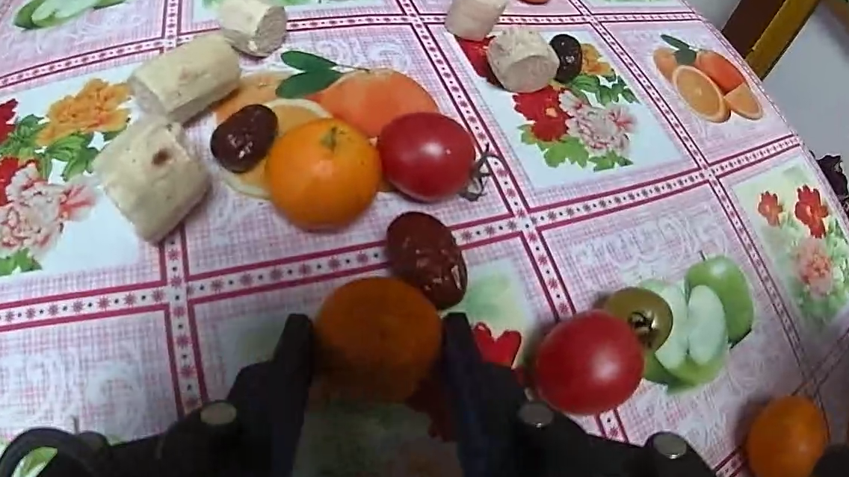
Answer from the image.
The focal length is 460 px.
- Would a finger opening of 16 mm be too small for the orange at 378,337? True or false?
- True.
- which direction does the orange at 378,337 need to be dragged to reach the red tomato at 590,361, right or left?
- Right.
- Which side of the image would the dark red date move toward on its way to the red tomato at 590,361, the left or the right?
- Right.
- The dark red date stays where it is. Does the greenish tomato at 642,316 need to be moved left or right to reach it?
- Left.
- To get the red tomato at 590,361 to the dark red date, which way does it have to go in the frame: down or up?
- Up.
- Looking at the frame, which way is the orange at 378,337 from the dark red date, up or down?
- Down.
